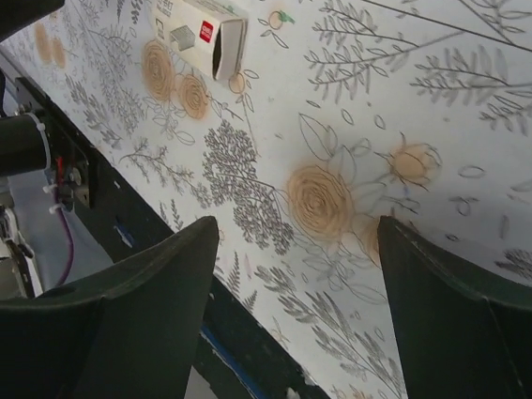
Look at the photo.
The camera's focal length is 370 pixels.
| forward gap from the jaw tips along the approach axis to the small beige cardboard staple box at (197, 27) (cm) | 9 |
